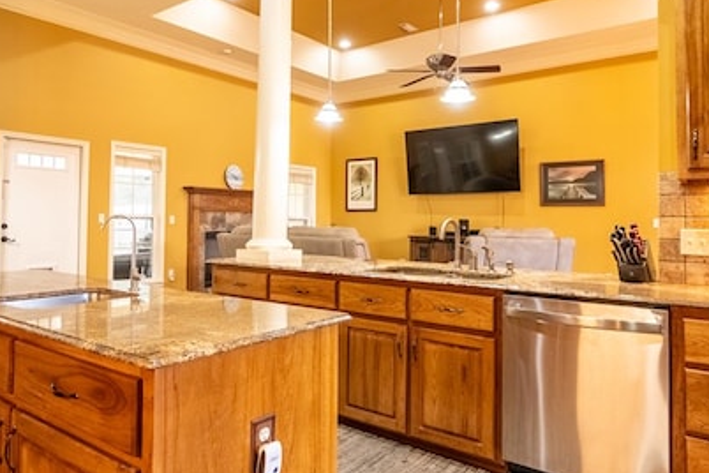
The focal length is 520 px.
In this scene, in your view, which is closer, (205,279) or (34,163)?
(34,163)

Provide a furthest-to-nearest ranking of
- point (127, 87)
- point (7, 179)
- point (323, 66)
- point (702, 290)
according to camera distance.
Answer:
point (323, 66) → point (127, 87) → point (7, 179) → point (702, 290)

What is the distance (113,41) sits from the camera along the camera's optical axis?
565 centimetres

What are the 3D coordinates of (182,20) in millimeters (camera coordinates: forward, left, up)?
(5650, 1988, 2494)

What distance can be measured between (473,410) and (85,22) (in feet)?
17.9

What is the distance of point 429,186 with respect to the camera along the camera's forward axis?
25.2 feet

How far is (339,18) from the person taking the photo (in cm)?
638

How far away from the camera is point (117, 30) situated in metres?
5.61

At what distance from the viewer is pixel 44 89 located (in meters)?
5.09

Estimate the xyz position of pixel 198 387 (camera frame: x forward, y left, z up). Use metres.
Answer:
(1.18, 0.35, -0.33)

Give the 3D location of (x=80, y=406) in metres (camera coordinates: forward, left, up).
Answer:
(1.24, 0.65, -0.40)

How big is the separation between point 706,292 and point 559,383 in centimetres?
72

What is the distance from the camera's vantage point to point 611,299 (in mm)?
2223

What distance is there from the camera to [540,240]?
5264 millimetres

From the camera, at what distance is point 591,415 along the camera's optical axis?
2.32 m

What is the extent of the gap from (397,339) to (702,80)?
1.79 meters

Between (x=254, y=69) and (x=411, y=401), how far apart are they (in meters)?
5.71

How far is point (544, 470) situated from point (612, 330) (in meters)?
0.70

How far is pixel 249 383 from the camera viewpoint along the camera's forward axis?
4.29 ft

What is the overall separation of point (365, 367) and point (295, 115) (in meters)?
5.81

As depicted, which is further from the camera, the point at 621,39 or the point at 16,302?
the point at 621,39

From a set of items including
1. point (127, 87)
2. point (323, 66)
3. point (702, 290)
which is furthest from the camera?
point (323, 66)

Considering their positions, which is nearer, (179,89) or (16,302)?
(16,302)
